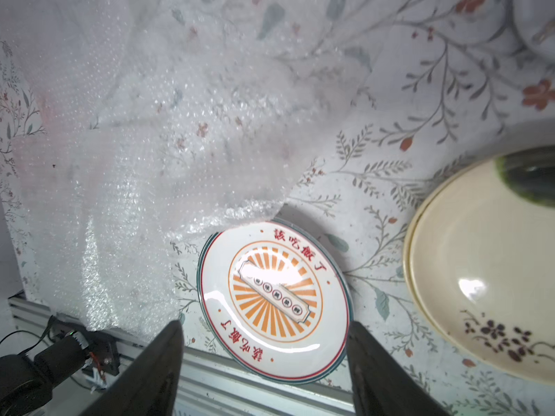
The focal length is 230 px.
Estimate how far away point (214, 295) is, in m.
0.302
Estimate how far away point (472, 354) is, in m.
0.178
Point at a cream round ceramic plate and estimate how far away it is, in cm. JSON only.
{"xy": [502, 244], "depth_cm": 17.5}
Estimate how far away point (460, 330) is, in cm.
18.4
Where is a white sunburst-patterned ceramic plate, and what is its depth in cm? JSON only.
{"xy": [272, 290], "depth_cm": 26.7}
